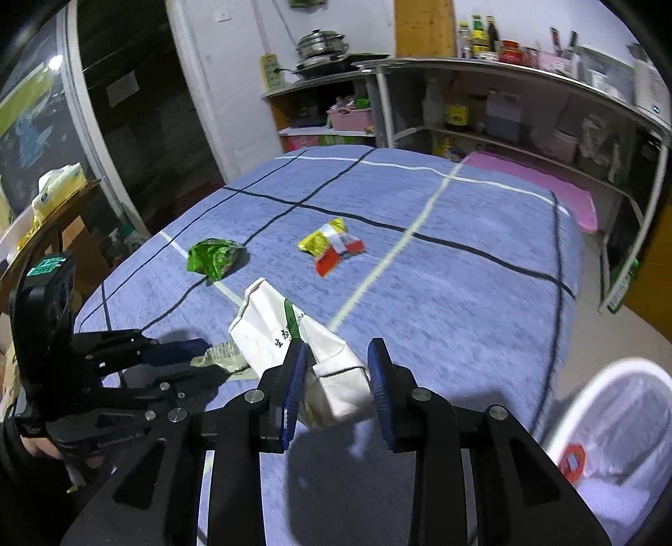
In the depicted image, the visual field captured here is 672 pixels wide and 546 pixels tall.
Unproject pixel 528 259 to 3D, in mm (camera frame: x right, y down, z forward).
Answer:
(182, -22, 192)

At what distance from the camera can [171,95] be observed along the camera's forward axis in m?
1.948

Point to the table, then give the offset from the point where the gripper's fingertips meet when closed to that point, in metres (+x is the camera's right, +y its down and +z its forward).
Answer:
(462,294), offset (0.099, -0.028, 0.056)

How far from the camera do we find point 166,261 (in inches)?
12.71

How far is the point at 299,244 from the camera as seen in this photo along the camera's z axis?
0.266 metres

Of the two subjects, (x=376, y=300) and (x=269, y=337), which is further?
(x=376, y=300)

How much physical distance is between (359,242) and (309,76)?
1143 mm

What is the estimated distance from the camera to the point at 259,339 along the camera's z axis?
14.2cm

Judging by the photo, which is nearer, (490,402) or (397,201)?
(490,402)

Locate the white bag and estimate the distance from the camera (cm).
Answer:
[263,324], 14.3 cm

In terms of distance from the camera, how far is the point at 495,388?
0.128 m

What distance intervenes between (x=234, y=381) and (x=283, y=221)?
0.687ft

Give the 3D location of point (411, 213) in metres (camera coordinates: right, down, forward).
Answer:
(0.087, -0.078, 0.275)

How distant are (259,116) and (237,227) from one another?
1.208 metres

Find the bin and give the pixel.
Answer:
(621, 424)

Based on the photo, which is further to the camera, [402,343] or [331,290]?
[331,290]

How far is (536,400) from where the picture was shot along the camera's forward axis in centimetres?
11.2

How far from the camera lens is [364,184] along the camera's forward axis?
35.0cm

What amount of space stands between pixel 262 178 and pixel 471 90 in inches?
38.17

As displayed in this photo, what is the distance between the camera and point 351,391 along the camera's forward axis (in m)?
0.110
